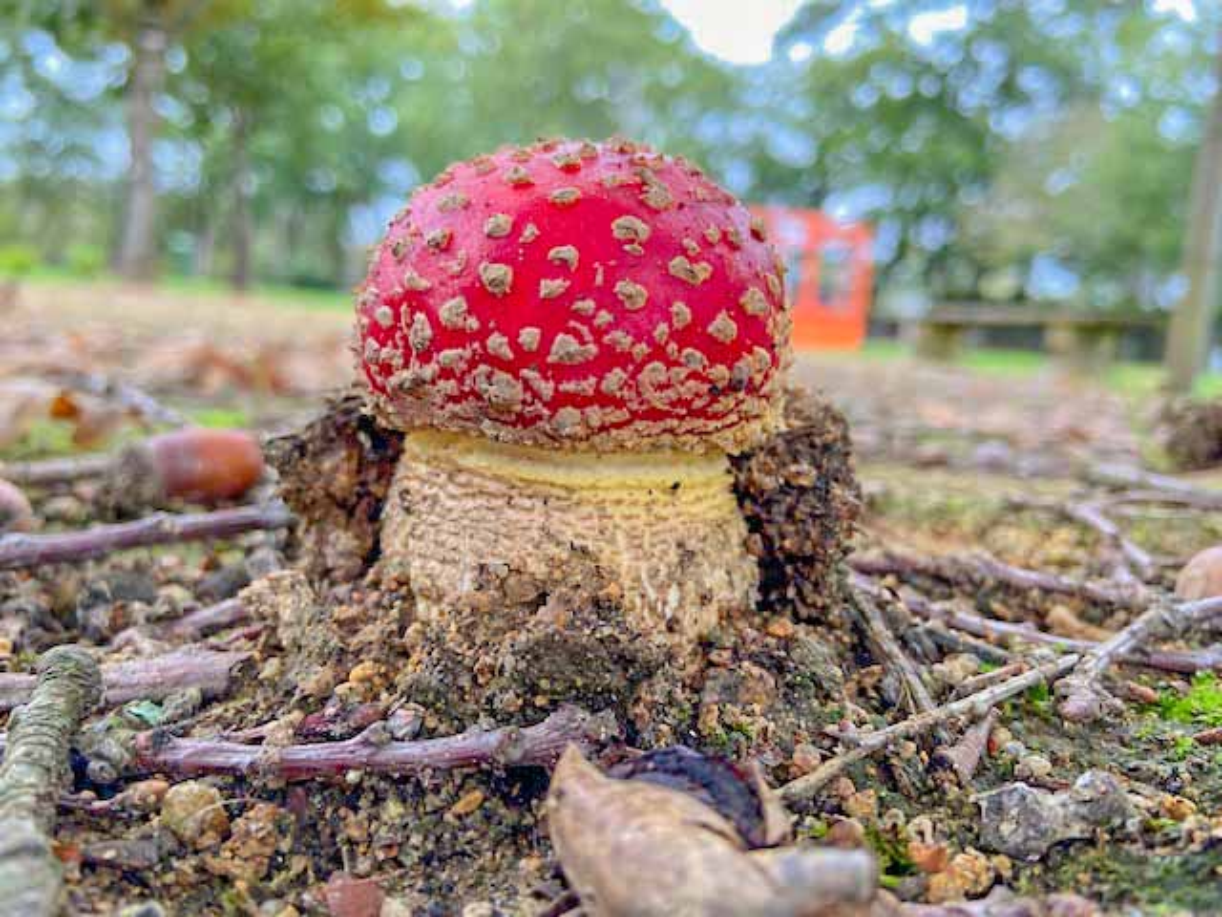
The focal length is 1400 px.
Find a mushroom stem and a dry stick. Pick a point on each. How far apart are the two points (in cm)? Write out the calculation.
Mushroom stem: pixel (566, 530), depth ≈ 20.3 cm
Dry stick: pixel (377, 749), depth ≈ 17.8 cm
Gap in the image plane ≈ 3.5 cm
Depth gap = 20.3 - 17.8 = 2.5 cm
Straight-line distance = √(gap in the image plane² + depth gap²) = √(3.5² + 2.5²) = 4.3 cm
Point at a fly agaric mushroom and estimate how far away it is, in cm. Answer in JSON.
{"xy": [575, 379], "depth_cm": 18.9}
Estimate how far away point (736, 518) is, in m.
0.22
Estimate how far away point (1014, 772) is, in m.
0.19
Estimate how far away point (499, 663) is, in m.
0.19
